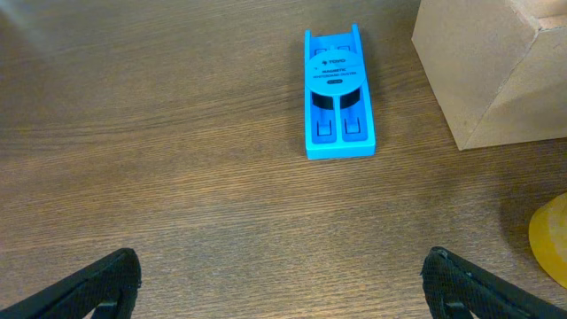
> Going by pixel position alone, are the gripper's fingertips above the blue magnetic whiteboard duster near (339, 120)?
Nope
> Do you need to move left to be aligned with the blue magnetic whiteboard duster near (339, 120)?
Nope
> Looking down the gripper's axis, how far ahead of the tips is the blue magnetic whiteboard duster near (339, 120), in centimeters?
About 14.3 cm
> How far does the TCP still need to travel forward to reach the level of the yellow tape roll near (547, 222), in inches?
About 2.5 in
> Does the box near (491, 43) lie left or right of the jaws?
Right
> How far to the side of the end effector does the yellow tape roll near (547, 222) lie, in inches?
Right by 6.1 in
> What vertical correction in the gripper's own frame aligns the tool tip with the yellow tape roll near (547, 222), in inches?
Down by 1.3 in
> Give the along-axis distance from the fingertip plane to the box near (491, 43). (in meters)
About 0.107 m
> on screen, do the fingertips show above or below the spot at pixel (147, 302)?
Above
